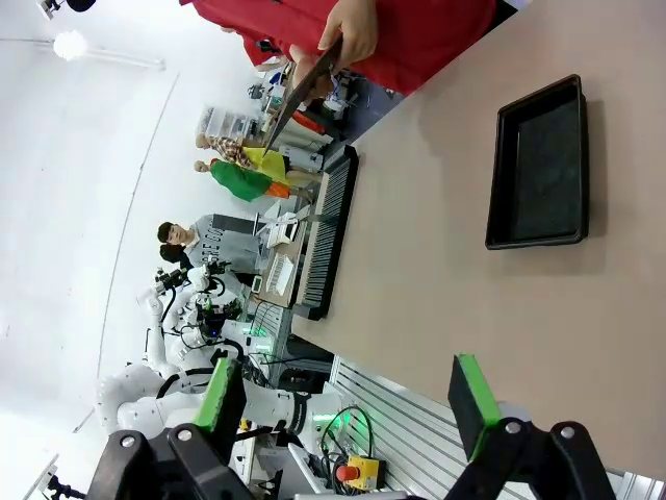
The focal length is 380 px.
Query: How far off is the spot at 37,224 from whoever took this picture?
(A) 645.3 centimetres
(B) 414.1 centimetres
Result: B
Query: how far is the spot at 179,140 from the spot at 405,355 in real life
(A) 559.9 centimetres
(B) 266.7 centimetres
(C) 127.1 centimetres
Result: A
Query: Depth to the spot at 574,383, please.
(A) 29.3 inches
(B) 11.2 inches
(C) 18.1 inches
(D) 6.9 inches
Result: B
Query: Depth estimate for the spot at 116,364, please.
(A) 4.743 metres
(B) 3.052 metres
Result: A
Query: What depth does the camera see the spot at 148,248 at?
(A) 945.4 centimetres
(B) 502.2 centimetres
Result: B
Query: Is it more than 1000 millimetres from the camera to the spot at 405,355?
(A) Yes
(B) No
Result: B
